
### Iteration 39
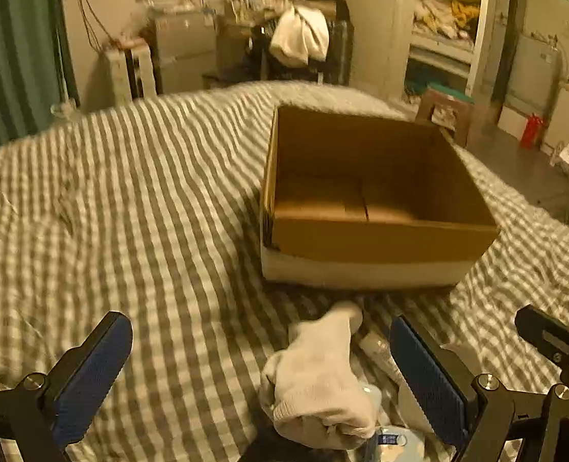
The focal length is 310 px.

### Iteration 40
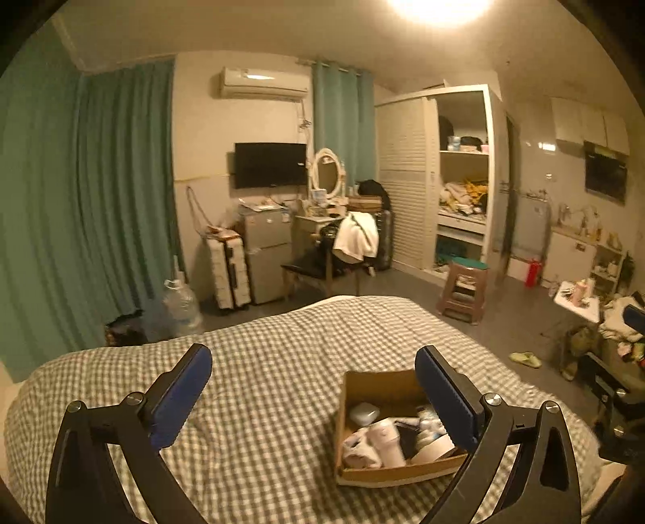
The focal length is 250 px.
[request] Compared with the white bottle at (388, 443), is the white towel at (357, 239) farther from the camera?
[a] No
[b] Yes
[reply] b
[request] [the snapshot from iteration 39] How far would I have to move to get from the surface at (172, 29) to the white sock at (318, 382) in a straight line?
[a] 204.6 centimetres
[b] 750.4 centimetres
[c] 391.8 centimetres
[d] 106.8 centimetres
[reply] a
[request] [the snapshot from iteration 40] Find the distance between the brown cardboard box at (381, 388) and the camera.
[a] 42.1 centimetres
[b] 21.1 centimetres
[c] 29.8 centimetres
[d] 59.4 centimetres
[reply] a
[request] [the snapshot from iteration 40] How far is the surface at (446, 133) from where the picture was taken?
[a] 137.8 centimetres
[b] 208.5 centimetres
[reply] b
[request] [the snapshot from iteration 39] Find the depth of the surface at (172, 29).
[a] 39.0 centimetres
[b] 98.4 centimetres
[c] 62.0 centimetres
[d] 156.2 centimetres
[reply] d
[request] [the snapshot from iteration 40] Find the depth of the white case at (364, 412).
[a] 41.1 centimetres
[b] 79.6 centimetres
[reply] a
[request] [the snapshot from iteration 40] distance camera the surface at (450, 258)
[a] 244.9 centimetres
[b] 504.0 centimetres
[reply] a
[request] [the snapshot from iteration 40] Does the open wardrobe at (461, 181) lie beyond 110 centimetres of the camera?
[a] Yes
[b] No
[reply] a
